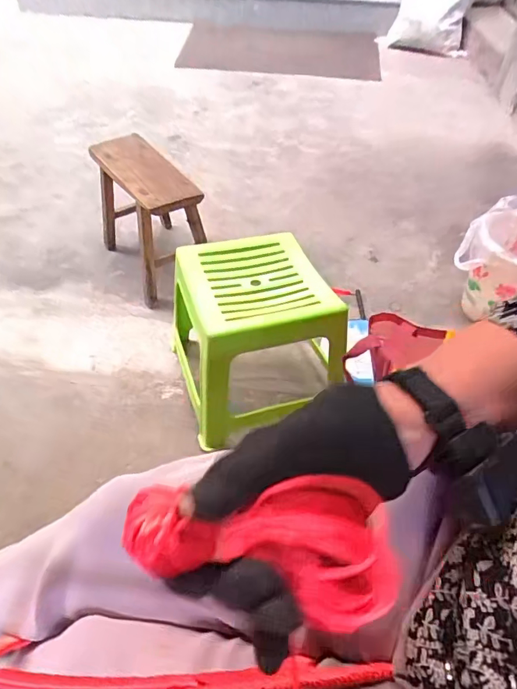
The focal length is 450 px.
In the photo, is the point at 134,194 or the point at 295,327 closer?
the point at 295,327

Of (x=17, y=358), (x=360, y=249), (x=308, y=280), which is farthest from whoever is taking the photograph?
(x=360, y=249)

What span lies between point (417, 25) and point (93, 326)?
2.096 m

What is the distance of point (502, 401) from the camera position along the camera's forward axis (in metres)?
0.300

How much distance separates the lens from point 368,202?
1.375 m

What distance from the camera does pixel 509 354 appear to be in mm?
302

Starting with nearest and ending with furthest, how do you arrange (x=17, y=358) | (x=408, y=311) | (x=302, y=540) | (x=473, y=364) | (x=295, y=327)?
(x=302, y=540) → (x=473, y=364) → (x=295, y=327) → (x=17, y=358) → (x=408, y=311)

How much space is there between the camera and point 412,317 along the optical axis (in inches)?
48.19

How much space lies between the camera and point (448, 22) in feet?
6.894

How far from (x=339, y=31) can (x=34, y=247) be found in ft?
5.537

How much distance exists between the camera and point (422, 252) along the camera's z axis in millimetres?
1315

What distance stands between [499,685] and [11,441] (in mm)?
856

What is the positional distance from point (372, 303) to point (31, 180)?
1144 mm

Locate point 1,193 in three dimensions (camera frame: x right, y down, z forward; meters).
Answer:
(-0.794, -0.466, 1.386)

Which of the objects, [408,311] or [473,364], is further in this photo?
[408,311]

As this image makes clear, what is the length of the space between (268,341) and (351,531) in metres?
0.549

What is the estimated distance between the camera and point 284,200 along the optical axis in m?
1.527

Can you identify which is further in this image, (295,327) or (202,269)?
(202,269)

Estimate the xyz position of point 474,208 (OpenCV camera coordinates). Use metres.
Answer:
(0.788, -0.496, 1.639)

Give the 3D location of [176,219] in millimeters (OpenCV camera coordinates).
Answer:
(-247, -377, 1355)

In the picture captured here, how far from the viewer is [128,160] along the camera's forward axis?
1.080 m

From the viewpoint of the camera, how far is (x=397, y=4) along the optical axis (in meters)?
2.275

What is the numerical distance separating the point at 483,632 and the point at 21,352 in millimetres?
1023
